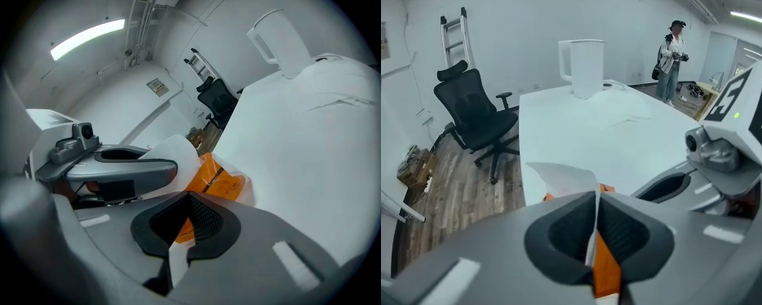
1. Less than 0.93 m from the camera: is that where the spot at [489, 153] is? (yes/no)
no
2. Farther one, the spot at [544, 108] or the spot at [683, 79]?
spot at [683, 79]
3. How far off is the spot at [550, 118] from whoever took this picture in m? Digits only.
0.398
4. In three-dimensional space, how far apart are the spot at [600, 114] and the spot at [489, 153] in m? Digits only.
1.225
